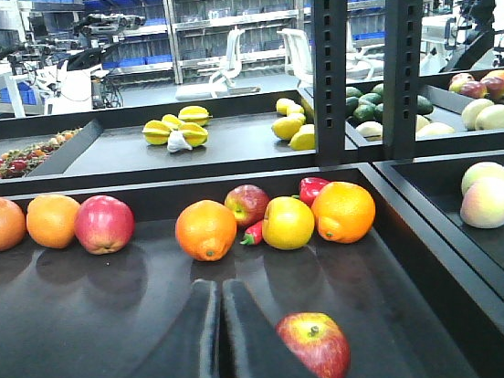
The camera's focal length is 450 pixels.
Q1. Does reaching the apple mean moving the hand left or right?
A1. right

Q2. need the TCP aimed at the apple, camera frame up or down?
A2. down

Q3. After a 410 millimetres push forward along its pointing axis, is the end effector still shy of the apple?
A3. no

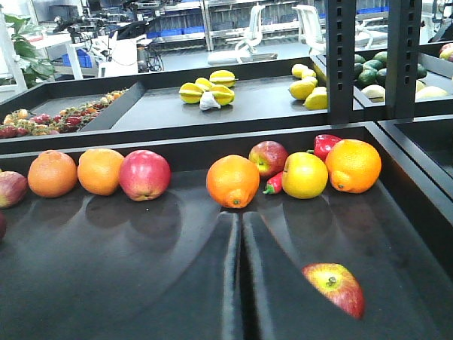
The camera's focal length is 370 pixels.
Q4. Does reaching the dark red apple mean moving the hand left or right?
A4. right

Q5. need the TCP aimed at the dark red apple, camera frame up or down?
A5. down

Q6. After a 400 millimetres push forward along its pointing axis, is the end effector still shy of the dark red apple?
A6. no

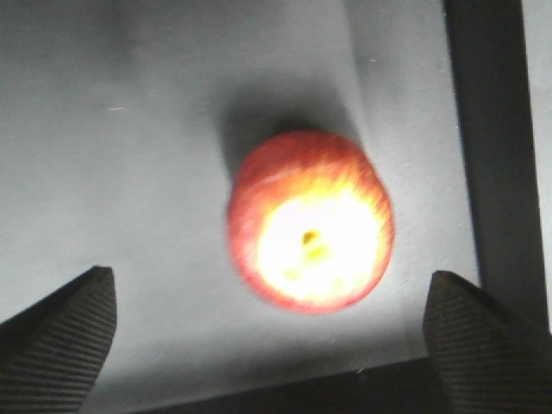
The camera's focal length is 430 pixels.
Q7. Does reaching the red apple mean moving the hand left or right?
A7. right

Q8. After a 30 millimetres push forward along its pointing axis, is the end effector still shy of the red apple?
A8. yes

